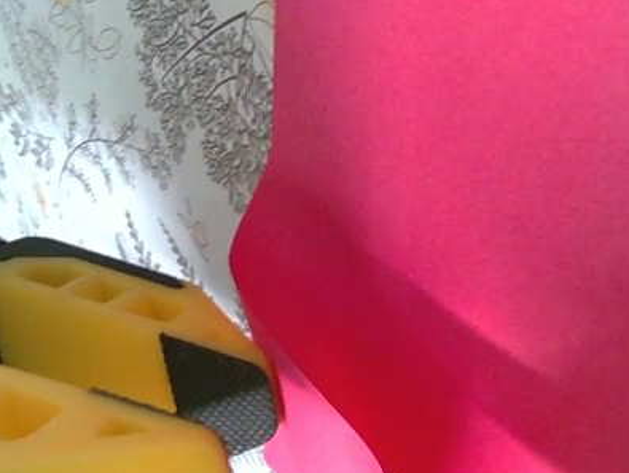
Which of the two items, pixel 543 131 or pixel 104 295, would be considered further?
pixel 104 295

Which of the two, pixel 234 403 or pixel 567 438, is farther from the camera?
pixel 234 403

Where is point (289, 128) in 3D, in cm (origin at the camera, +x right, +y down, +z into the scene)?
(-0.5, -2.2, 13.1)

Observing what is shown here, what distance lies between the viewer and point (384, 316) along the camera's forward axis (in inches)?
4.73

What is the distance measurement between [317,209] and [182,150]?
63 millimetres

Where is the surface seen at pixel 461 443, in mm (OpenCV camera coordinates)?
(27, 38, 110)

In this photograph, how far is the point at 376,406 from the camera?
130 millimetres

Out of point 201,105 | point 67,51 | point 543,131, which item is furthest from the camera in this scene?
point 67,51

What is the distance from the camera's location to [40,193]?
12.73 inches

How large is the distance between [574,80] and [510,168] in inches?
0.62

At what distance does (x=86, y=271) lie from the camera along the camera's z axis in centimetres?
13.9

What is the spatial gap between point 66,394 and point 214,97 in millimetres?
86

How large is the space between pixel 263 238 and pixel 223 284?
0.03 metres

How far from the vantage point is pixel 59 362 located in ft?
0.42

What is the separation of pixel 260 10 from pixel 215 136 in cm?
3.8

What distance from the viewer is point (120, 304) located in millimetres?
127

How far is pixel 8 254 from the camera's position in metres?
0.14

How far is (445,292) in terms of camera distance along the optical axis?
105 mm

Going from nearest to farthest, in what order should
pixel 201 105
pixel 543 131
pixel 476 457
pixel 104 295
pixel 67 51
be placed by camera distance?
1. pixel 543 131
2. pixel 476 457
3. pixel 104 295
4. pixel 201 105
5. pixel 67 51

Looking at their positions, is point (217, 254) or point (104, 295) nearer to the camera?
point (104, 295)

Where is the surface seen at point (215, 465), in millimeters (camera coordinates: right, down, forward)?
(-15, 34, 93)

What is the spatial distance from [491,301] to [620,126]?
35mm

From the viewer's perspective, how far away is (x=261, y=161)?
0.477ft
